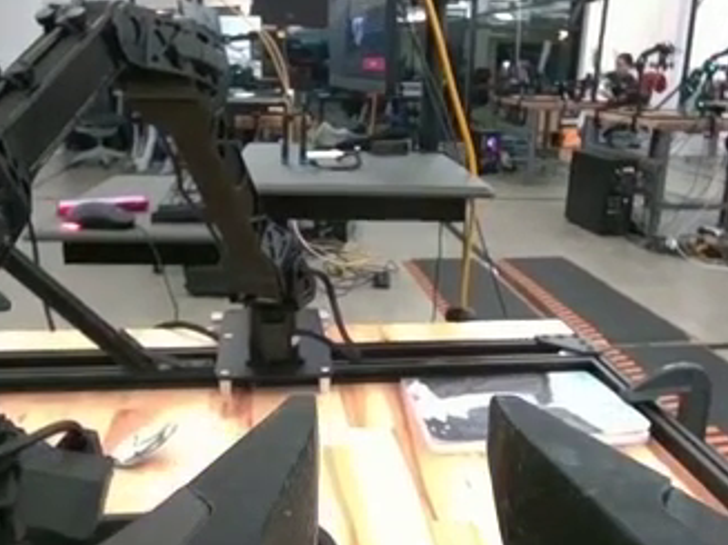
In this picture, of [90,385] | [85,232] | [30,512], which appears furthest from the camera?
[85,232]

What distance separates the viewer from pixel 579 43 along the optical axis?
5.580m

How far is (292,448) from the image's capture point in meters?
0.082

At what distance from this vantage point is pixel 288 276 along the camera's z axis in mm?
785

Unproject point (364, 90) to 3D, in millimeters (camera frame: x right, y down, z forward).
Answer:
(-1, -331, 1320)

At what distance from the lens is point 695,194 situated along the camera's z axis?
16.122 ft

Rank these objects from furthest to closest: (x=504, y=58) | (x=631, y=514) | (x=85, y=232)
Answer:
(x=504, y=58)
(x=85, y=232)
(x=631, y=514)

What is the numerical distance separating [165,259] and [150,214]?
125 millimetres

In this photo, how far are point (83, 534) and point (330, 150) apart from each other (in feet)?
4.098

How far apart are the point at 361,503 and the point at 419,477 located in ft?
0.228

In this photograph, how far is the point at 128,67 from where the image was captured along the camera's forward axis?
0.490 metres

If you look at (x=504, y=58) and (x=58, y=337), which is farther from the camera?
(x=504, y=58)

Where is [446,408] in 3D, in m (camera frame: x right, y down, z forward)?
(0.087, 0.144, 0.762)

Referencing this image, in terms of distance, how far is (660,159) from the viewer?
4.742 m

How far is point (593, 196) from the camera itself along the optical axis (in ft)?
16.364

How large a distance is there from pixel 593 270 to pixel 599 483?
436.2 centimetres

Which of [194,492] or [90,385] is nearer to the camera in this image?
[194,492]

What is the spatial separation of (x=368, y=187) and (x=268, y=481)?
1.192m

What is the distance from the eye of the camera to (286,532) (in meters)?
0.074

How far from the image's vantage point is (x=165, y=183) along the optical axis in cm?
151.4

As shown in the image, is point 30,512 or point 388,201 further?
point 388,201

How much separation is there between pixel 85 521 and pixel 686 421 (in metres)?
0.626

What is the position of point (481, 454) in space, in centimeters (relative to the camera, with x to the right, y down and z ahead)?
(11.1, 17.4, 68.0)
